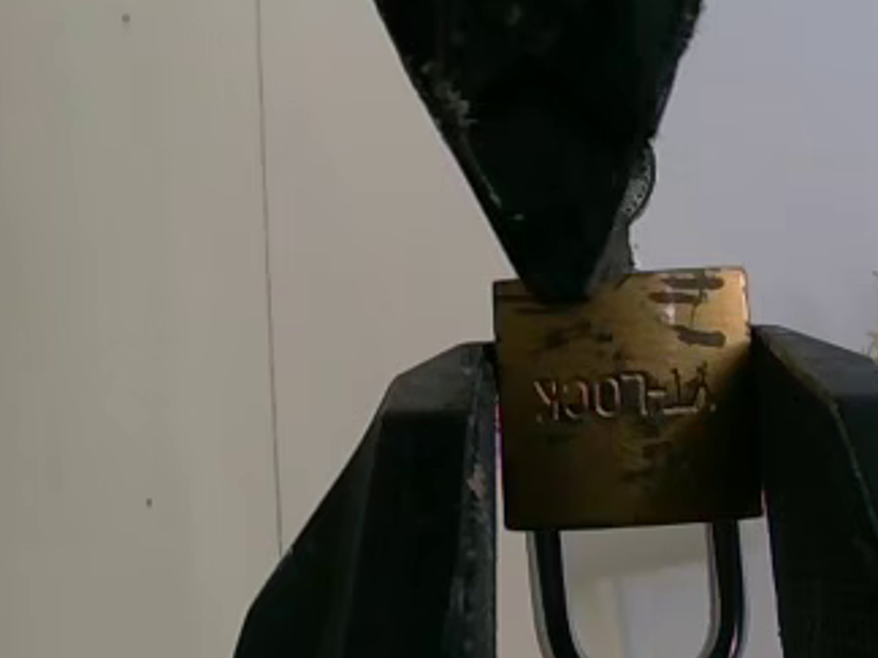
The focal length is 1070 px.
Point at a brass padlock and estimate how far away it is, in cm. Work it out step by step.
Location: (627, 399)
Opposite edges: (619, 278), (634, 527)
Span in pixels = sqrt((634 - 619)^2 + (527 - 278)^2) = 249 px
True span ≈ 2.3 cm
Distance from the camera = focal length * true span / span in pixels = 1070 * 2.3 / 249 = 9.9 cm
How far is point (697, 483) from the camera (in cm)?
9.7
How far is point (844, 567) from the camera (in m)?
0.072
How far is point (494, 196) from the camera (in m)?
0.095
